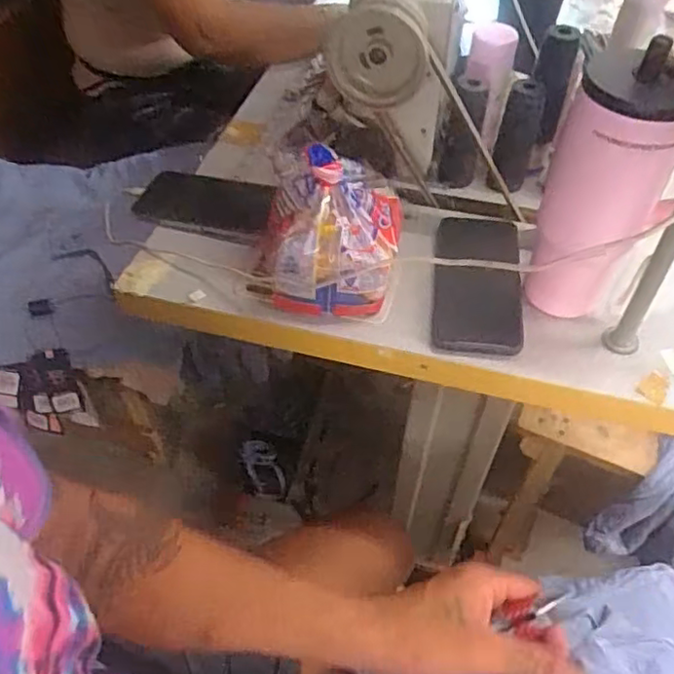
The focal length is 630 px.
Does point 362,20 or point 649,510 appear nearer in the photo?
point 362,20

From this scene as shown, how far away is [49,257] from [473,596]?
0.726 metres

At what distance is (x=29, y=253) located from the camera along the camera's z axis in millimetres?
874

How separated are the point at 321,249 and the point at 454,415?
0.393 m

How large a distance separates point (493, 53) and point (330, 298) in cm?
30.9

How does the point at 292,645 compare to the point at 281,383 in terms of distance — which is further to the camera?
the point at 281,383

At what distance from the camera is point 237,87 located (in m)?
0.928

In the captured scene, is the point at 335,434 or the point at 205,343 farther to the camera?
the point at 335,434

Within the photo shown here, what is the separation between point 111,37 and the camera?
933 millimetres

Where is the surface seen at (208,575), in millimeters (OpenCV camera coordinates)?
(-86, 161, 425)

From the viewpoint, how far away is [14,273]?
85.7 cm

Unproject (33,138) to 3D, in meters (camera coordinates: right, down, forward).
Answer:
(-0.510, -0.333, 1.059)

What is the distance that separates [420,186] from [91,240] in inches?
19.25

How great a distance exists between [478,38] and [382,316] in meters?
0.307

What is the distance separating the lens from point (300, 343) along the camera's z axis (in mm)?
584

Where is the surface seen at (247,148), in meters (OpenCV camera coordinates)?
(-0.104, -0.219, 0.733)

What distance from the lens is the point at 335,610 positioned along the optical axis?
42.2 cm

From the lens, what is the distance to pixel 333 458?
4.202ft

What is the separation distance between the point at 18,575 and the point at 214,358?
0.856 m

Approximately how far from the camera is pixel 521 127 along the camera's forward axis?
66.1 cm

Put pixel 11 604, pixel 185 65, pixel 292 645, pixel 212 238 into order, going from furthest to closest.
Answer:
pixel 185 65 > pixel 212 238 > pixel 292 645 > pixel 11 604

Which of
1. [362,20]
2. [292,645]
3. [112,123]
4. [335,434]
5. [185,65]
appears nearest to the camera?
[292,645]

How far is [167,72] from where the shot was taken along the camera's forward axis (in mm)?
942
